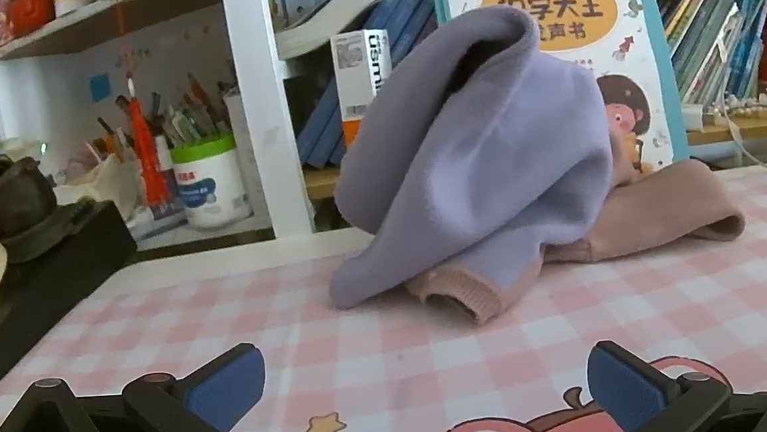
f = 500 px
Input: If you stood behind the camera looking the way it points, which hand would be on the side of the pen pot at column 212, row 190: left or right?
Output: left
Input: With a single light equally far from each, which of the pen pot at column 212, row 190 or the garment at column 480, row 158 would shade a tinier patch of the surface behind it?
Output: the pen pot
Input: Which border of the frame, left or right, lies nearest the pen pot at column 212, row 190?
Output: left
